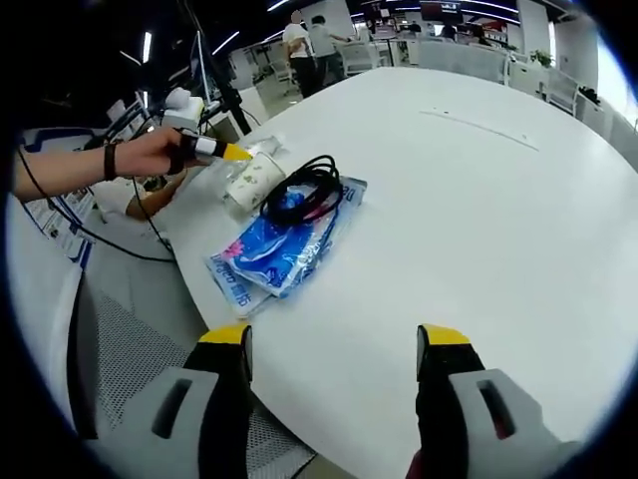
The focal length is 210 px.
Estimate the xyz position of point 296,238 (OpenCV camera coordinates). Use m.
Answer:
(-0.036, 0.005, 0.233)

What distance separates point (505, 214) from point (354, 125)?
345 millimetres

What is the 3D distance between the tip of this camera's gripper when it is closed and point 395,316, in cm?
6.7

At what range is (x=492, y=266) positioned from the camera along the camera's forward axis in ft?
0.539

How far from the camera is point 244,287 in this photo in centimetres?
21.4

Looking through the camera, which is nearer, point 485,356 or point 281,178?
point 485,356

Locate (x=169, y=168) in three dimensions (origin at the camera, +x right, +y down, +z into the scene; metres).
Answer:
(-0.279, -0.115, 0.279)

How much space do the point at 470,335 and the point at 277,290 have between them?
18.6 cm

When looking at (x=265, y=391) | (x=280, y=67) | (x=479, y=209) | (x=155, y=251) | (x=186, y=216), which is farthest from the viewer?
(x=280, y=67)

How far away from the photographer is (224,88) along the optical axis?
0.516m

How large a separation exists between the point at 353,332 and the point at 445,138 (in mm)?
350

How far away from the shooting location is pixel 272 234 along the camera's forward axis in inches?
9.73

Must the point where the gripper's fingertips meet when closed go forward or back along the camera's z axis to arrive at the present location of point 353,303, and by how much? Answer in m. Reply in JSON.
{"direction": "forward", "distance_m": 0.062}

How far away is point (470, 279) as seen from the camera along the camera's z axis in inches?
6.57

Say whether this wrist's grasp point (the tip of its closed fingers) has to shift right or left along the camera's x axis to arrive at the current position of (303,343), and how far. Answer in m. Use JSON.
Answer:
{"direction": "left", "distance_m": 0.035}

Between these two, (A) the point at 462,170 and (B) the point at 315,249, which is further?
(A) the point at 462,170

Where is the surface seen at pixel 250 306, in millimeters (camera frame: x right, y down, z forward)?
(-83, 77, 203)

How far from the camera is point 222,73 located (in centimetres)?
47.8

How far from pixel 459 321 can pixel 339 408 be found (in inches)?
5.03

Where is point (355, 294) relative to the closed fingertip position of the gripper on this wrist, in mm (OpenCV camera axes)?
(14, 3, 66)

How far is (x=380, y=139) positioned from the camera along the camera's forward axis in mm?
349

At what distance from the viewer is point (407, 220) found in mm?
229

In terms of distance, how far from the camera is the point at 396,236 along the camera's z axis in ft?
0.724

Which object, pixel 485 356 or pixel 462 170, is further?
pixel 462 170

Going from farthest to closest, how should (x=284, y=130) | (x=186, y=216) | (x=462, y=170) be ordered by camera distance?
(x=284, y=130) > (x=186, y=216) > (x=462, y=170)

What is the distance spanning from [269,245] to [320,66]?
9.841 feet

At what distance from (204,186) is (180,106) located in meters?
0.234
